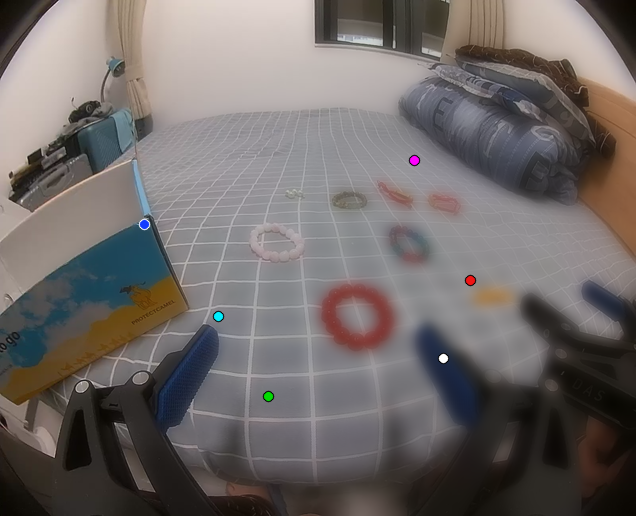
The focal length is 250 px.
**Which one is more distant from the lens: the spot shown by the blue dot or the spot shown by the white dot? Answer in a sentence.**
I think the spot shown by the blue dot.

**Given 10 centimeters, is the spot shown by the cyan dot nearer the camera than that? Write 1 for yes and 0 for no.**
0

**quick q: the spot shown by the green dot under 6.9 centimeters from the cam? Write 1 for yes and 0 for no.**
0

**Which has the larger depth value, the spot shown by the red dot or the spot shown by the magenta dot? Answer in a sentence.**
The spot shown by the magenta dot is further.

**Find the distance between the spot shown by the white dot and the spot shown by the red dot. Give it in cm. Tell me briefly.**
Estimated: 23.4 centimeters.

